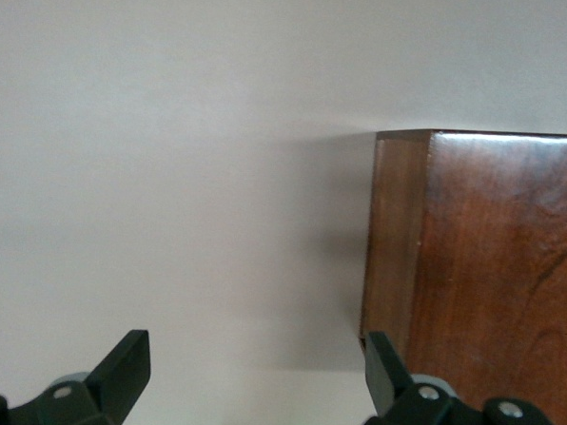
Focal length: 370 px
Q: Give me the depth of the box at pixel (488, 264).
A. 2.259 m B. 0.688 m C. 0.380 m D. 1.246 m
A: C. 0.380 m
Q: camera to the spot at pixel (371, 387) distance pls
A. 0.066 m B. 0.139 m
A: B. 0.139 m
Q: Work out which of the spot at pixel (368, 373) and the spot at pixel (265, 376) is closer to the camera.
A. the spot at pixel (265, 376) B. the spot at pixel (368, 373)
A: B. the spot at pixel (368, 373)
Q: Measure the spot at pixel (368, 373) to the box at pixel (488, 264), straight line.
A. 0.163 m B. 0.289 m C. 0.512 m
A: B. 0.289 m
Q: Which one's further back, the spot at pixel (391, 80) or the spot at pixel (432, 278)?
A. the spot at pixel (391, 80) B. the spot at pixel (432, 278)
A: A. the spot at pixel (391, 80)
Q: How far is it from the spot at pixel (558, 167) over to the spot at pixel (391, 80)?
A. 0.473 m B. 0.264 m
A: B. 0.264 m
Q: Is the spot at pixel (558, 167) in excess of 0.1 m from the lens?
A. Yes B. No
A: A. Yes
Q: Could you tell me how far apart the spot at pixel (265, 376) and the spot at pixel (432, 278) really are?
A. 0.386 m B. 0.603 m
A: A. 0.386 m
